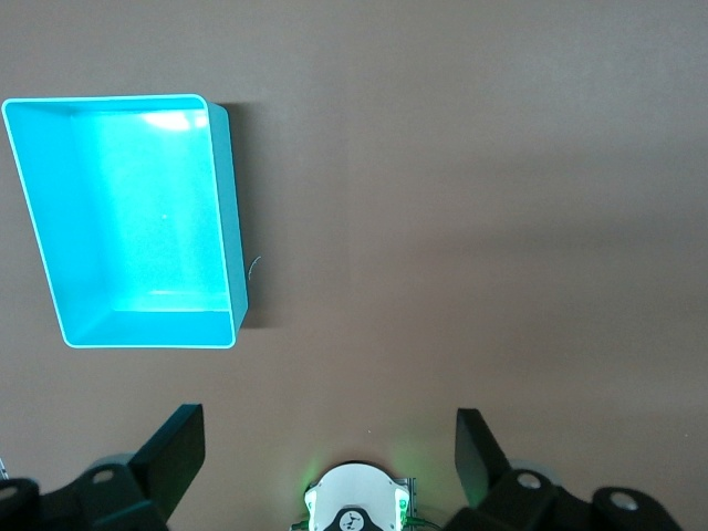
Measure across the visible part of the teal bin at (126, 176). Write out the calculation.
Real size ≈ 26.1 cm
Edge pixels: (35, 232), (235, 211)
Size in the image = √((235 - 35)² + (232 - 211)²) = 201 px
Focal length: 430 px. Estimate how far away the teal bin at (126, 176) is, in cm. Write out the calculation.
Depth = focal length × real size / size in the image = 430 × 26.1 / 201 = 55.8 cm
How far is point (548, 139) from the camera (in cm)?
58.1
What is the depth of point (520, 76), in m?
0.56
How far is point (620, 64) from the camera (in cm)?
54.8
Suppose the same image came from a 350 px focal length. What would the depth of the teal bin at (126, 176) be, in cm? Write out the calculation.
Depth = focal length × real size / size in the image = 350 × 26.1 / 201 = 45.4 cm
